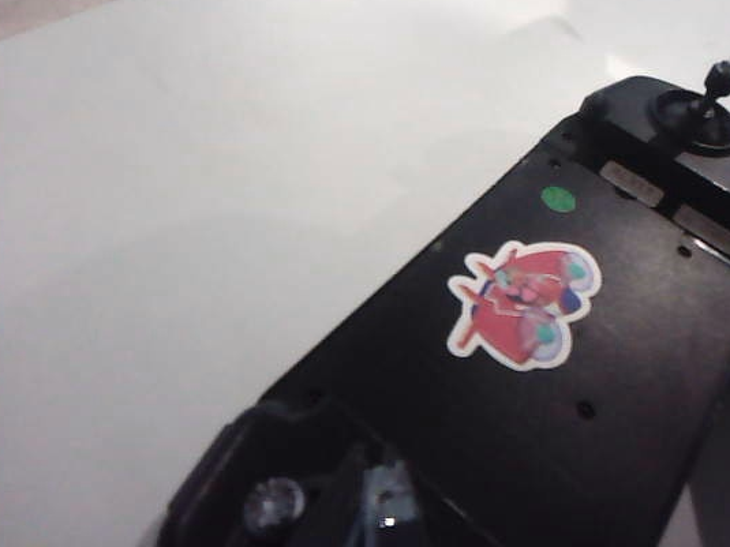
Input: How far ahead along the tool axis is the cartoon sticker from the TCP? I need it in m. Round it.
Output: 0.06 m
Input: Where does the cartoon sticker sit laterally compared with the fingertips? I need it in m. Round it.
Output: Right by 0.03 m
